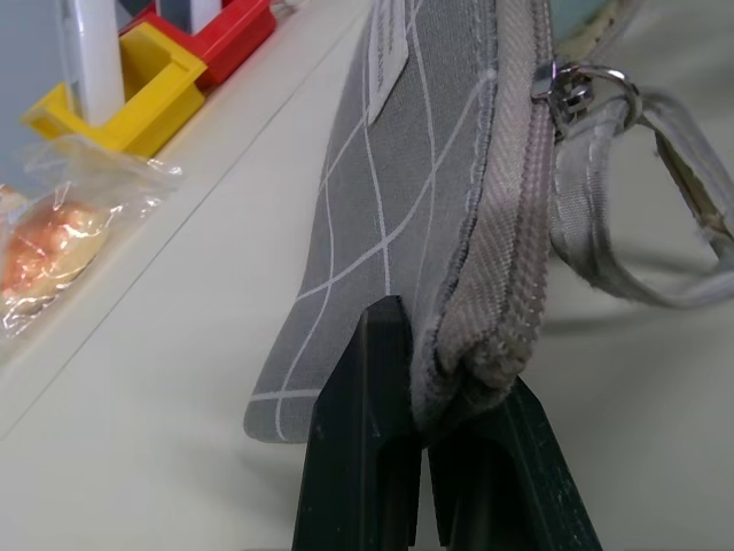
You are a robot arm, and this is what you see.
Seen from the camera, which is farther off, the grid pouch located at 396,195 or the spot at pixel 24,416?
The spot at pixel 24,416
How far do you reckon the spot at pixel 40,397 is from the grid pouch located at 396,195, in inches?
~9.3 in
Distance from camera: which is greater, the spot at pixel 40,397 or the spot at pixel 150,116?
The spot at pixel 150,116
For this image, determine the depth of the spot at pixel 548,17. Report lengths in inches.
~2.8 in
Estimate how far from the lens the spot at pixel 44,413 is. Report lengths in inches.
~8.9 in
